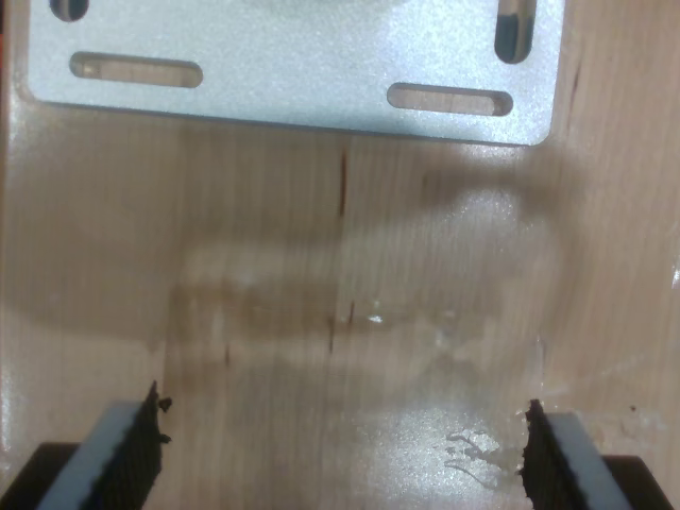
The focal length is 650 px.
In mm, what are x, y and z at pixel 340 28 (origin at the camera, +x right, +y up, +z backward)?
(-2, 54, -158)

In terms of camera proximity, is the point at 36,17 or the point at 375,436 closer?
the point at 36,17

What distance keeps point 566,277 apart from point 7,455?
15.7cm

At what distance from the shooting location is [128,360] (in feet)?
0.56

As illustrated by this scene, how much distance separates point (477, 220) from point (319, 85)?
54 mm

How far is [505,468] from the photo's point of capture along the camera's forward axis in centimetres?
18.2

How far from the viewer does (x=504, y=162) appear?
0.17 m

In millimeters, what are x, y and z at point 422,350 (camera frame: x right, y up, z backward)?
(20, -27, -176)

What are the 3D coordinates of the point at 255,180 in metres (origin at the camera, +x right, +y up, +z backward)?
(-0.024, 0.019, -0.166)

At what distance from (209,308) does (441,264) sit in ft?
0.20

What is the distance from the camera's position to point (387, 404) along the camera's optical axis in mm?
178

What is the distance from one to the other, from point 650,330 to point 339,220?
0.09 meters

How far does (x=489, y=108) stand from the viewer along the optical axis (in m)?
0.17

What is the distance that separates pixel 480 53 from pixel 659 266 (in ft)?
0.24

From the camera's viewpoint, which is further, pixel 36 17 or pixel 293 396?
pixel 293 396

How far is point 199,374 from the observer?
0.17 meters

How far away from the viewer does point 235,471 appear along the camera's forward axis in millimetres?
178

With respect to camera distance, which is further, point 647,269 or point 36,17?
point 647,269

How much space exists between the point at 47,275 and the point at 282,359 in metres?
0.06

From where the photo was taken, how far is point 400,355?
176 mm

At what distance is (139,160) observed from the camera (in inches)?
6.45
